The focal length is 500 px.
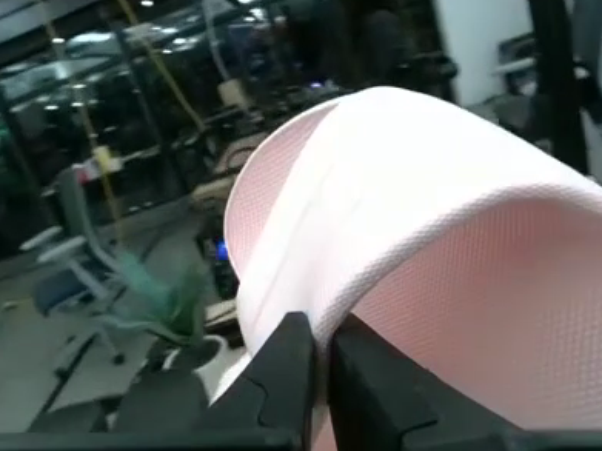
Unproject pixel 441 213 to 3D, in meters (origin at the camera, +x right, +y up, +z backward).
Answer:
(0.025, 0.002, -0.093)

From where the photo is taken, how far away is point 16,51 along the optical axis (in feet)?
12.749

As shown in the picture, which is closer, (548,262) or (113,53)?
(548,262)

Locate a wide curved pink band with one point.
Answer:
(302,297)

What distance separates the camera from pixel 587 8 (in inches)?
100.66

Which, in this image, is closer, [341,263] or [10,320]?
[341,263]

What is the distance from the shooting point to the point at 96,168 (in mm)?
3886

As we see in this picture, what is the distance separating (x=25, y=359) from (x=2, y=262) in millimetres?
1811

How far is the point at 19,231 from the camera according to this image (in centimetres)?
422.5

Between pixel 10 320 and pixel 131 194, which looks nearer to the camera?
pixel 10 320

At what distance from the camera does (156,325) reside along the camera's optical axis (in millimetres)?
633

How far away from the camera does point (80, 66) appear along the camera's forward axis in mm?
3946

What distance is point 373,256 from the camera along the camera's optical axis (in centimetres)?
9.4

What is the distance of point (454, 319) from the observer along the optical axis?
5.85 inches

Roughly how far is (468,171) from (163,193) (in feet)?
14.002

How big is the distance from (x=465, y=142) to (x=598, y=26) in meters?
2.954

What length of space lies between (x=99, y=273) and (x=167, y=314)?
2.085 metres

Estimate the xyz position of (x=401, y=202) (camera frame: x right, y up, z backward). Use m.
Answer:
(0.020, 0.005, -0.102)
